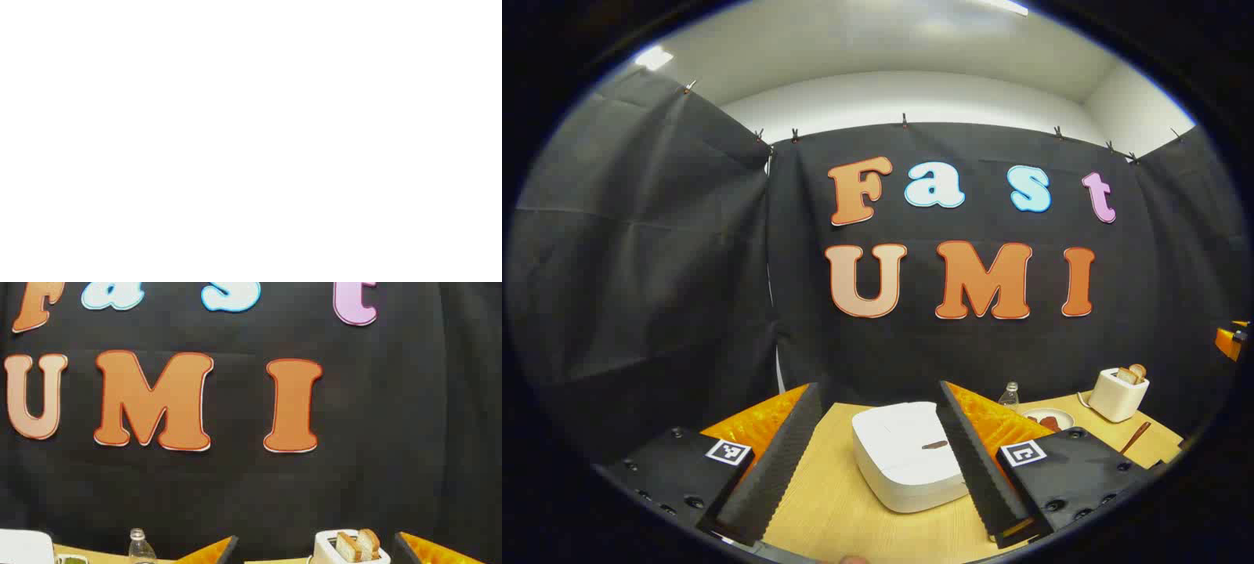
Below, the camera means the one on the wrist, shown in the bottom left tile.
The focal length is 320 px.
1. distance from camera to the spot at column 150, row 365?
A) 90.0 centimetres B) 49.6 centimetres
A
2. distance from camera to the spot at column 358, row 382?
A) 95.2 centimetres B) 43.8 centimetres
A
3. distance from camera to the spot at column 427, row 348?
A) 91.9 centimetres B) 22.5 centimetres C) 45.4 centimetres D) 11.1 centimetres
A
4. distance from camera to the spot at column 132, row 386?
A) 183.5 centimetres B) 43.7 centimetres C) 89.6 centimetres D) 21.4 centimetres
C
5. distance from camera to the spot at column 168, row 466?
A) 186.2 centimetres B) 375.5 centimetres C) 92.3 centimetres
C
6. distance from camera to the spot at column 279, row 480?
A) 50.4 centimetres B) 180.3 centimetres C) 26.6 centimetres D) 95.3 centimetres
D
